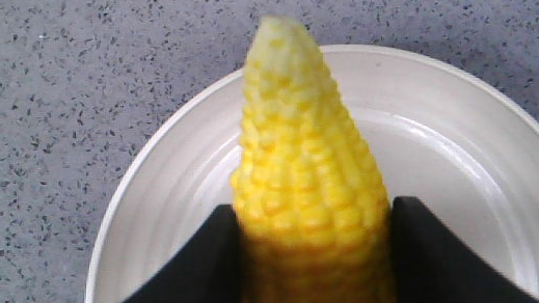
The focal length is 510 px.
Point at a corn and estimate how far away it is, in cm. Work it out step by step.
Location: (311, 200)
Edge pixels: (234, 209), (385, 189)
Apparent span = sqrt((385 - 234)^2 + (209 - 189)^2) = 152 px
Physical span ≈ 3.3 cm
Depth = focal length * physical span / apparent span = 510 * 3.3 / 152 = 11.1 cm
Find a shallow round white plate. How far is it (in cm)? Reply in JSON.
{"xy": [454, 145], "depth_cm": 21.7}
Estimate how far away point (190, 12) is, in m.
0.248
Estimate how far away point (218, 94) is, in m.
0.213
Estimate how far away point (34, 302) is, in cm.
22.6
